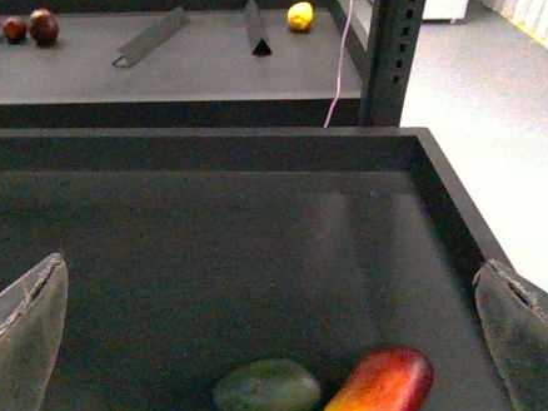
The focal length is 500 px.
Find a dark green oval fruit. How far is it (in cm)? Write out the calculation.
Location: (268, 392)
Opposite edges: (214, 392), (319, 392)
Size in the image = 319 - 214 = 105 px
True size ≈ 9.8 cm
Depth = focal length × true size / size in the image = 500 × 9.8 / 105 = 46.7 cm
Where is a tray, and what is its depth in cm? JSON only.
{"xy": [220, 251], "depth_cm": 66.5}
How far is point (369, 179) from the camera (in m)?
0.798
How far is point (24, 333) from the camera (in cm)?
8.0
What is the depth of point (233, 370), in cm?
50.8
